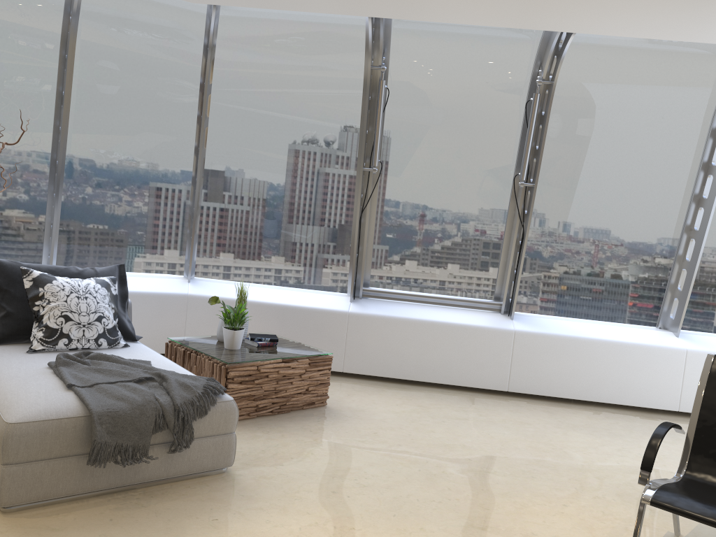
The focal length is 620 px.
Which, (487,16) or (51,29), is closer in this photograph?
(487,16)

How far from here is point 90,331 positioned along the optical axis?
401cm

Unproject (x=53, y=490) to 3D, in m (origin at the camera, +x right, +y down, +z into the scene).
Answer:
(-1.40, 1.02, 2.84)

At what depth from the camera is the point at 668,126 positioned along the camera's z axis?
5.47 metres

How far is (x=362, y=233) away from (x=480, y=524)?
3.39m

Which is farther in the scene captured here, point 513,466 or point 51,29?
point 51,29

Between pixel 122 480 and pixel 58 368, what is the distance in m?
0.76

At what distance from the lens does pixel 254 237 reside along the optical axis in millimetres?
6204

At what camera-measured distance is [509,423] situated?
4.91 metres

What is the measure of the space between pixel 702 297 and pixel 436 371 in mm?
2676

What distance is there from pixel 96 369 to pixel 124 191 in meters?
2.83

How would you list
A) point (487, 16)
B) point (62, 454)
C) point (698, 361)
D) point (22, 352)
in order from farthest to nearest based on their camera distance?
point (698, 361)
point (487, 16)
point (22, 352)
point (62, 454)

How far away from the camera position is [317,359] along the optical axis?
4.74 meters

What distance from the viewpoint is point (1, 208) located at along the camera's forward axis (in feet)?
17.8

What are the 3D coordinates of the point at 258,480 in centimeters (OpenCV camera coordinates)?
(-54, 115, 337)

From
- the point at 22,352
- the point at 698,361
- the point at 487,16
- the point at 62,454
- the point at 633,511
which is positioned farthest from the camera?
the point at 698,361

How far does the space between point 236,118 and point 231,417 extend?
3330 millimetres

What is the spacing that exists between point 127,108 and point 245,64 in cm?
112

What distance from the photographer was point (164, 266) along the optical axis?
6265mm

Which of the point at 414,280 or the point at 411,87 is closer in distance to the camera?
the point at 411,87

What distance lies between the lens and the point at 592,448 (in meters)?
4.49

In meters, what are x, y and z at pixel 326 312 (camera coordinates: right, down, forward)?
(-0.30, 0.42, 5.81)

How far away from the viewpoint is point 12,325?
3957 millimetres
